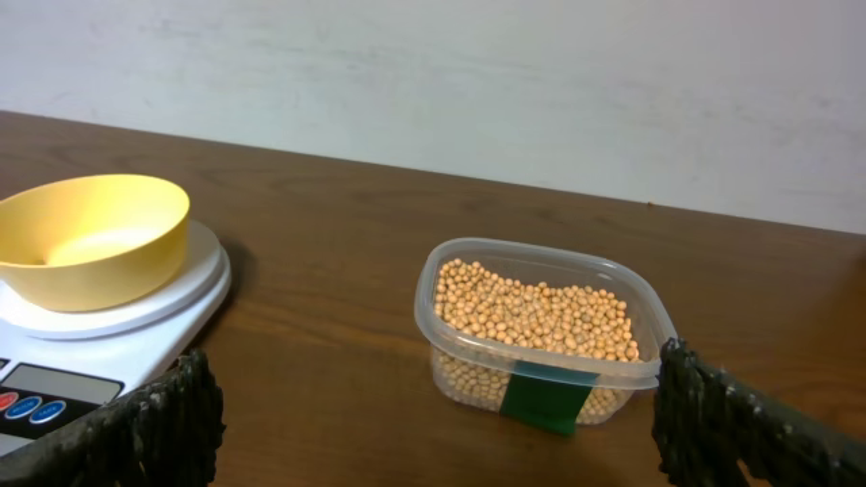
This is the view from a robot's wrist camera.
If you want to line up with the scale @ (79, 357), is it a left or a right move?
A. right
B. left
B.
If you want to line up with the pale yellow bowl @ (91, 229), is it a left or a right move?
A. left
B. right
A.
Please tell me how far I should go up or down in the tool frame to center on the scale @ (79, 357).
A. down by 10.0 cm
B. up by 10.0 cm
A.
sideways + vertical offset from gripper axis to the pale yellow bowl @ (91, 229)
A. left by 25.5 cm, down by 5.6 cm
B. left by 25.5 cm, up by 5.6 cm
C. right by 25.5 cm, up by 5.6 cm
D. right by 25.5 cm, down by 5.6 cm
A.
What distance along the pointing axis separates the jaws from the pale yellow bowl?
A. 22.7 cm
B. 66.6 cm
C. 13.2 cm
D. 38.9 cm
A.
